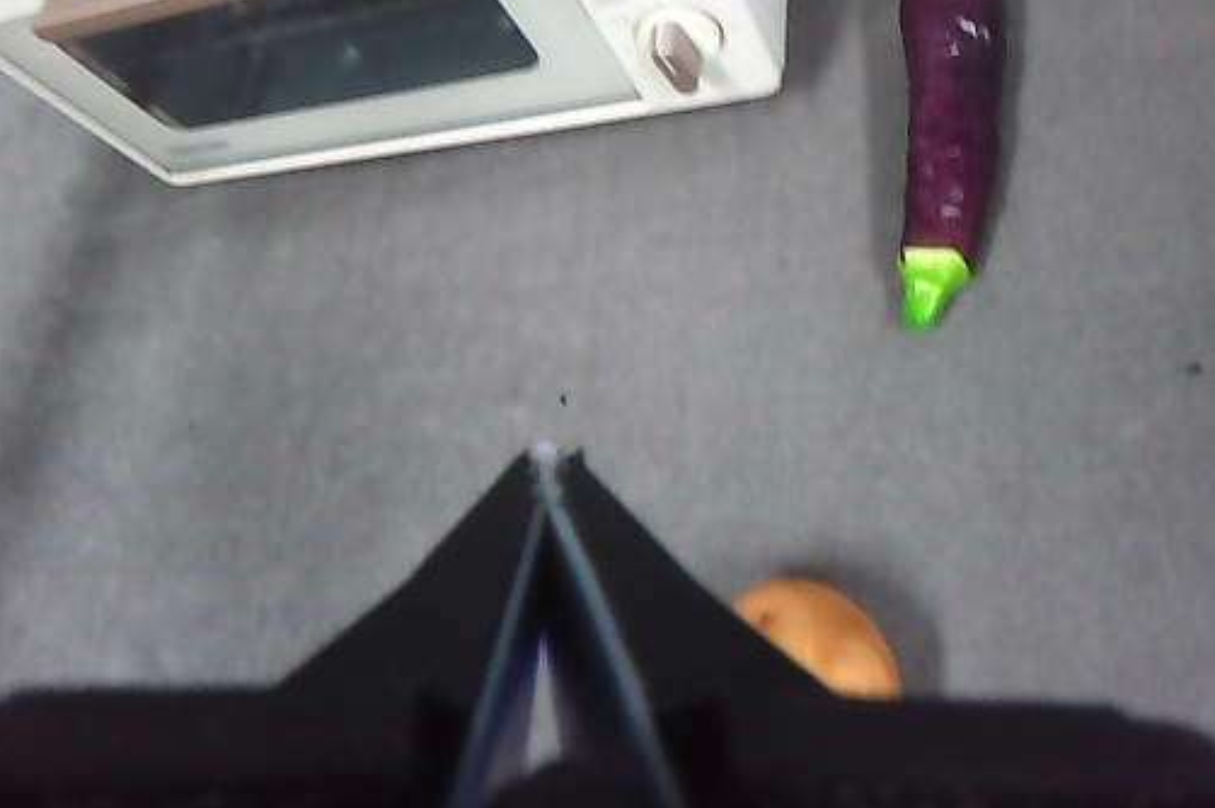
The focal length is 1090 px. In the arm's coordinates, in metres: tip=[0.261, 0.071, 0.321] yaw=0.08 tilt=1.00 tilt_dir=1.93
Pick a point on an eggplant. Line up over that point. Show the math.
Eggplant: at (954, 3)
Spot straight below the gripper: (907, 794)
Gap right in the image ≈ 0.075 m
Gap up in the image ≈ 0.288 m
Image right, in the arm's axes = (cos(yaw), sin(yaw)) = (cos(0.08), sin(0.08)) = (0.997, 0.080)
Image up, in the arm's axes = (-sin(yaw), cos(yaw)) = (-0.080, 0.997)
Move = gap right × image right + gap up × image up = 0.075 × (0.997, 0.080) + 0.288 × (-0.080, 0.997) = (0.052, 0.293) m
Goal = tip + move = (0.261, 0.071) + (0.052, 0.293) = (0.313, 0.364) m
Length of the move = √(0.052² + 0.293²) = 0.298 m
Lined up already (within 0.02 m)? 0.298 ≥ 0.02, so no
